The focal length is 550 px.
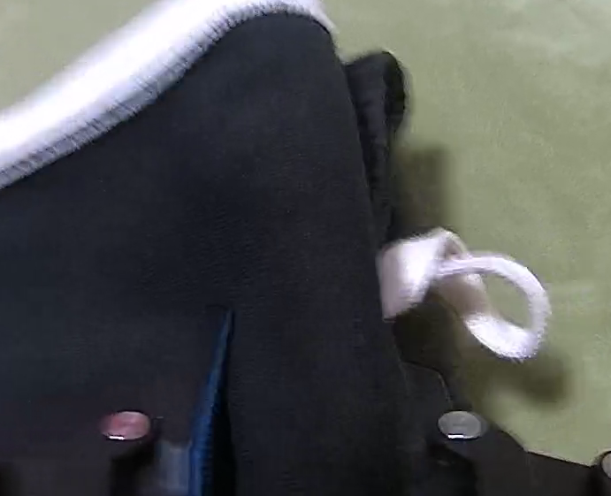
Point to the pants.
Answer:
[123, 289]

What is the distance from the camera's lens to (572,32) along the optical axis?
0.701 feet

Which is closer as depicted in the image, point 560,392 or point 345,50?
point 560,392

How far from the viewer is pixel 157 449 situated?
8.4cm

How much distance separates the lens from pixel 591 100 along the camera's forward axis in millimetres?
195

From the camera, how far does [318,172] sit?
0.440 ft

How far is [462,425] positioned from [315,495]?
29 mm

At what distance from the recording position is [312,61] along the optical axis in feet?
0.52

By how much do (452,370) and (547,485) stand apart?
9.6 cm

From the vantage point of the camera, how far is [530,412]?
156 mm

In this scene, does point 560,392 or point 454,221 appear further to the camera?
point 454,221

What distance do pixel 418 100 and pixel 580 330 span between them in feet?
0.41

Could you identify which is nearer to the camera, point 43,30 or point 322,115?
point 322,115

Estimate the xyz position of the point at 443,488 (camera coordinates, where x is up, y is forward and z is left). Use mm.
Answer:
(-40, 81, -22)

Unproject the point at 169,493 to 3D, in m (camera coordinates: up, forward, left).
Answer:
(-0.038, 0.076, 0.020)

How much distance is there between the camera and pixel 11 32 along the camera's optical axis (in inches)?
20.27

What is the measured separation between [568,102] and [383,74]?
0.09m

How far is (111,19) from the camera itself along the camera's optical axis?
40.8cm
